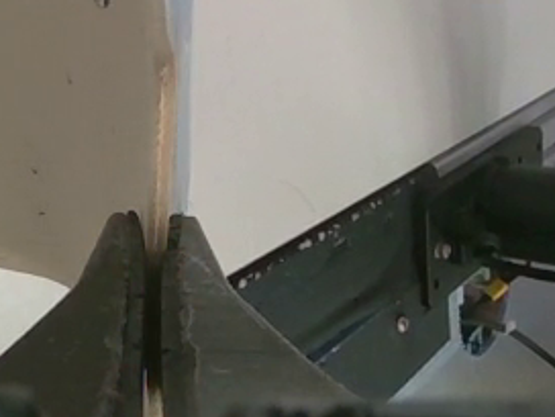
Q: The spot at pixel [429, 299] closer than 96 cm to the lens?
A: Yes
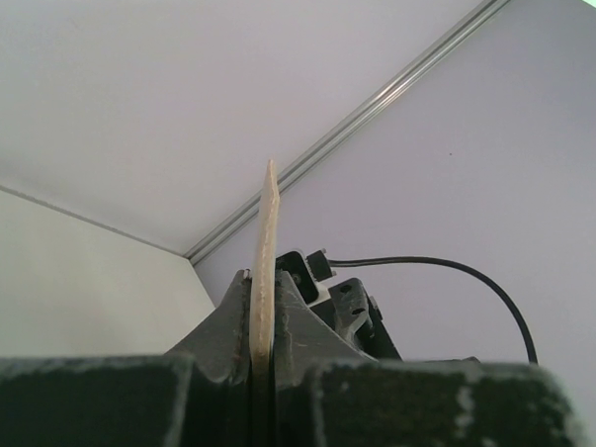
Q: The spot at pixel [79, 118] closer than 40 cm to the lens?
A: No
